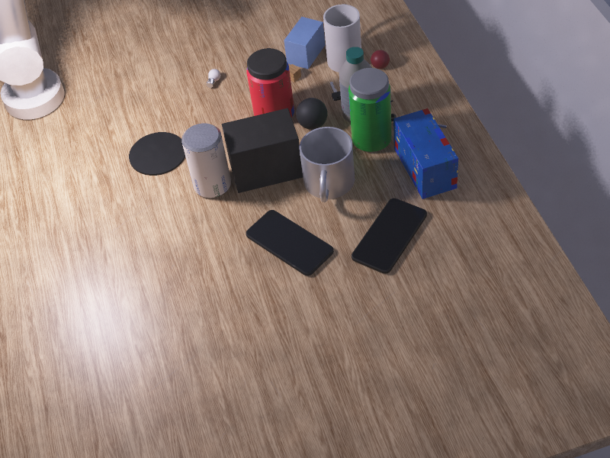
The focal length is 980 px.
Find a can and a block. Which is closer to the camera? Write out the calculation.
Can: at (207, 160), depth: about 161.4 cm
Block: at (304, 42), depth: about 183.9 cm
Depths: 161.4 < 183.9
Answer: can
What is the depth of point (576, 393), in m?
1.40
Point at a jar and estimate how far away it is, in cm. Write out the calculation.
Location: (269, 82)
Endpoints: (265, 49), (273, 111)
Apparent span = sqrt((273 - 265)^2 + (111 - 49)^2) = 63 px
Actual span: about 10.9 cm
Depth = focal length * actual span / apparent span = 980 * 10.9 / 63 = 169.6 cm
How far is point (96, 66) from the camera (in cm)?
193.5
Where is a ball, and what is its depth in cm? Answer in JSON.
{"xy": [380, 59], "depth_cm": 183.3}
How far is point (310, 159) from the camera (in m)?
1.70
